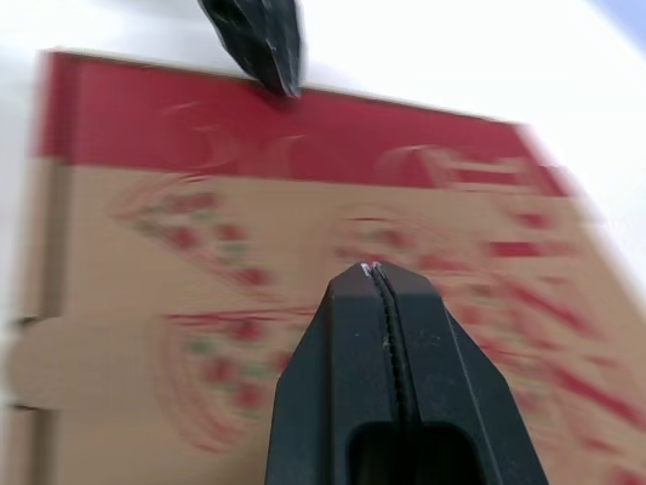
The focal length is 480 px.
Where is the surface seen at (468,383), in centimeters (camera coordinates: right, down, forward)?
(1.9, 1.9, 6.3)

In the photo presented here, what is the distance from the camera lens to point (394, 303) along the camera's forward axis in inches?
2.92

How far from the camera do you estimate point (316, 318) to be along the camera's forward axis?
77 mm

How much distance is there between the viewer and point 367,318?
0.07 metres

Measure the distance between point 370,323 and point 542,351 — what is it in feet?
0.34

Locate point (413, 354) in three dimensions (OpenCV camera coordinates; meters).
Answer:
(0.012, 0.015, 0.065)

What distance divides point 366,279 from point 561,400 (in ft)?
0.31

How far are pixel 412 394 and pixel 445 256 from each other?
10.5cm

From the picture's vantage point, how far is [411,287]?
78mm

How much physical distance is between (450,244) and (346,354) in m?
0.11

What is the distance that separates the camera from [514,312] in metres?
0.16

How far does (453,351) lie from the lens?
6.6 cm

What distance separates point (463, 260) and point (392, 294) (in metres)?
0.09

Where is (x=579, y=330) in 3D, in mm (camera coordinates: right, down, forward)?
(88, 30, 161)

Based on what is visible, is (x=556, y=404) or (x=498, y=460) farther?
(x=556, y=404)

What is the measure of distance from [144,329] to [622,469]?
0.13 metres

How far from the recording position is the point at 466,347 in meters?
0.07

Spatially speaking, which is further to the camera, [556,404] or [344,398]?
[556,404]

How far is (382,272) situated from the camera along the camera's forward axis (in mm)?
85

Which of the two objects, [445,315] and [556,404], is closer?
[445,315]

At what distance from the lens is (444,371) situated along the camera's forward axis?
0.06 meters
